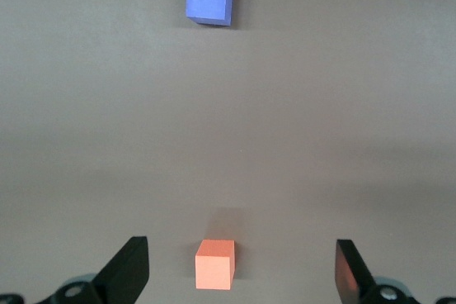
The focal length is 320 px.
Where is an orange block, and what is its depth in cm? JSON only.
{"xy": [215, 255], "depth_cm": 54.4}
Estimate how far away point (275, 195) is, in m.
0.580
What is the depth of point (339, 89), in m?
0.546
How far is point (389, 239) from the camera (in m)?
0.587
